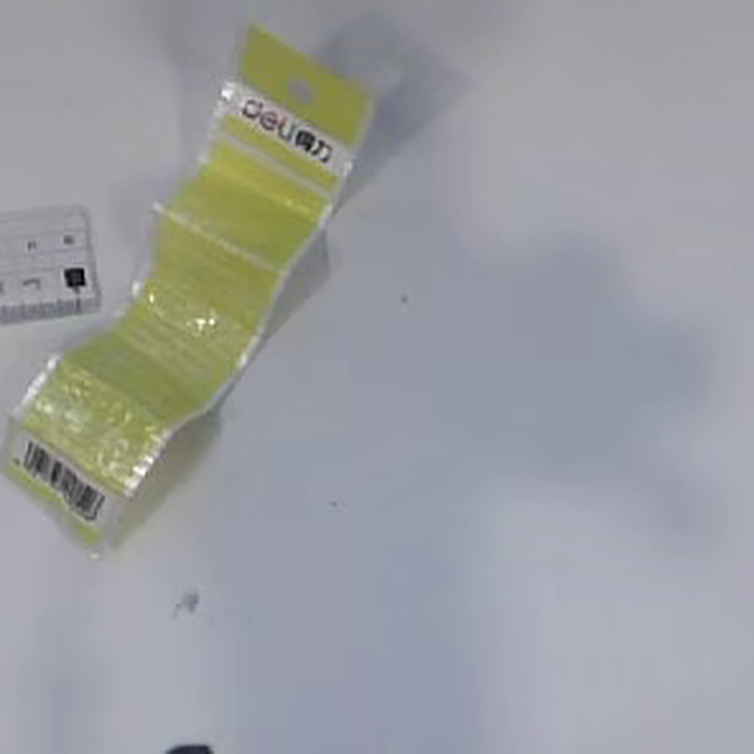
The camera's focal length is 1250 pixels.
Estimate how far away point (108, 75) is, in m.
0.349
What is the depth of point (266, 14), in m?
0.347
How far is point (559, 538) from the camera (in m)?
0.343
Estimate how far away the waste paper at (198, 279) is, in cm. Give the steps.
Actual span ≈ 13.9 cm
Opposite edges: (56, 509), (330, 67)
Span in pixels = √((330 − 56)² + (509 − 67)²) = 520 px
Depth = focal length × actual span ÷ span in pixels = 1250 × 13.9 ÷ 520 = 33.4 cm
